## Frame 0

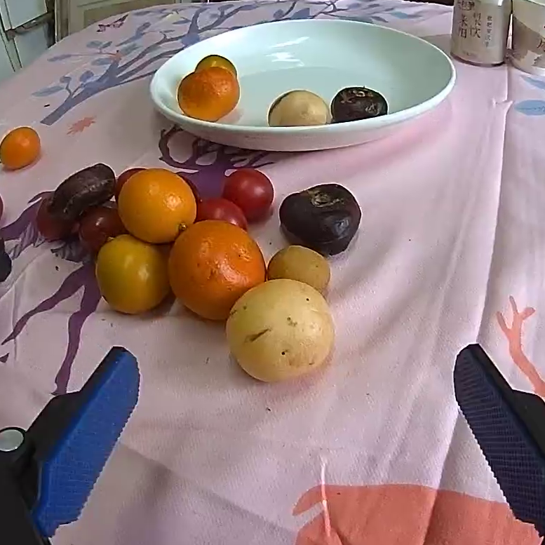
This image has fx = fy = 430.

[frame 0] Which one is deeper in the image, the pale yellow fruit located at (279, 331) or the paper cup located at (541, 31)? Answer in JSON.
{"value": "paper cup"}
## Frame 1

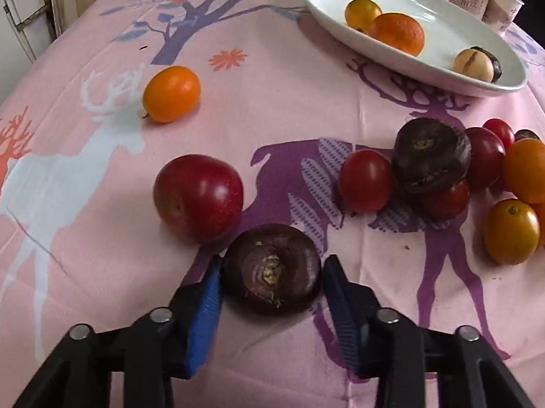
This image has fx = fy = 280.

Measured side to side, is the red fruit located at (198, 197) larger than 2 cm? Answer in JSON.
{"value": true}
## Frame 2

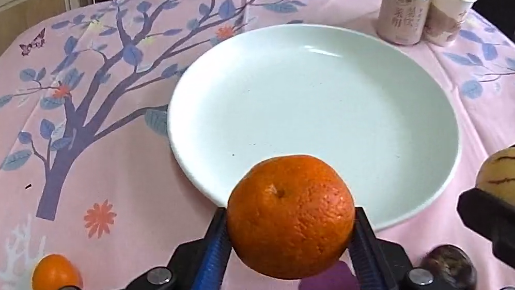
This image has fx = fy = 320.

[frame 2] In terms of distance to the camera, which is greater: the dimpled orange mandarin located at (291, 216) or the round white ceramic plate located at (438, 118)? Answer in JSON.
{"value": "round white ceramic plate"}
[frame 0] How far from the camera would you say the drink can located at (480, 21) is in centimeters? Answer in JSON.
{"value_cm": 38.5}
